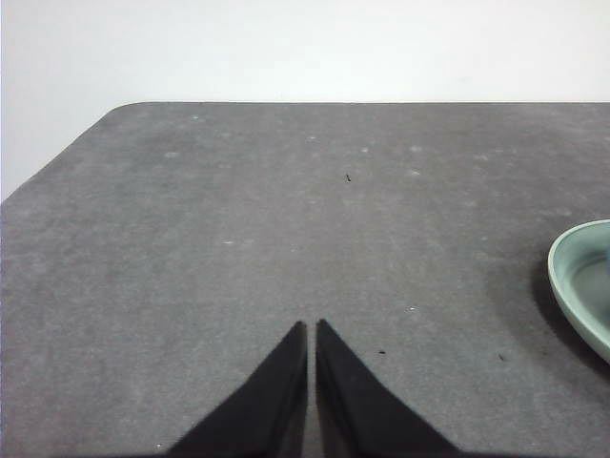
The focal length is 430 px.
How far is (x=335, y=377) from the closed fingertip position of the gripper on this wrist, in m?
0.03

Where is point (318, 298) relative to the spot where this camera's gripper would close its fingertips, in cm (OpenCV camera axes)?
(0.4, 1.9, 18.6)

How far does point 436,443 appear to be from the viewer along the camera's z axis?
0.224 feet

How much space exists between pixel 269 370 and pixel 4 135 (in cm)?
79.0

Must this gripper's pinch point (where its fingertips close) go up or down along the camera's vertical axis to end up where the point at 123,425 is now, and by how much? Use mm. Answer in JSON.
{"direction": "down", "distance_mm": 72}

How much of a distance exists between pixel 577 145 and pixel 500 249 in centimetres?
28.7

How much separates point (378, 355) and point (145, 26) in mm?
579

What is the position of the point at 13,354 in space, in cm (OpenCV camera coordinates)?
(-18.2, 7.6, 26.4)

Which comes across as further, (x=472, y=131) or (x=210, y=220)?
(x=472, y=131)

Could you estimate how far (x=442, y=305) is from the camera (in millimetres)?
304

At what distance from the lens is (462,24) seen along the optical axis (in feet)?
2.05

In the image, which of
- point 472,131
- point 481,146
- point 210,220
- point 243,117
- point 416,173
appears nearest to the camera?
point 210,220

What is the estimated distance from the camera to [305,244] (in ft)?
1.20

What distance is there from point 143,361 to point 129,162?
30.4 centimetres

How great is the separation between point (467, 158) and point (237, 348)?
37.0 cm

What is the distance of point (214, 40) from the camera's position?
2.067 ft

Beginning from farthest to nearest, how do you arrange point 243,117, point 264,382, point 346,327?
point 243,117, point 346,327, point 264,382

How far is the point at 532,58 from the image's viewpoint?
651 millimetres

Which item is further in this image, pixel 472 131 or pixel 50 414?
pixel 472 131

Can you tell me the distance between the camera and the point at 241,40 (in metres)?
0.63

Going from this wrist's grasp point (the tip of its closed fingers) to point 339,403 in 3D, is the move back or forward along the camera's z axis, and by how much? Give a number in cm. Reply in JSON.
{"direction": "back", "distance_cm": 4.2}

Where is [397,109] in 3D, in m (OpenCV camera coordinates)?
(0.132, -0.186, 0.670)

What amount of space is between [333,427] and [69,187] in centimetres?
44.2

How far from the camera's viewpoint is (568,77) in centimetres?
66.8

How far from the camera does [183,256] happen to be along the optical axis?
350 mm

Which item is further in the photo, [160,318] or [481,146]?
[481,146]

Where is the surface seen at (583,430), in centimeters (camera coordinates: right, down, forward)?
(14.2, 10.5, 22.5)
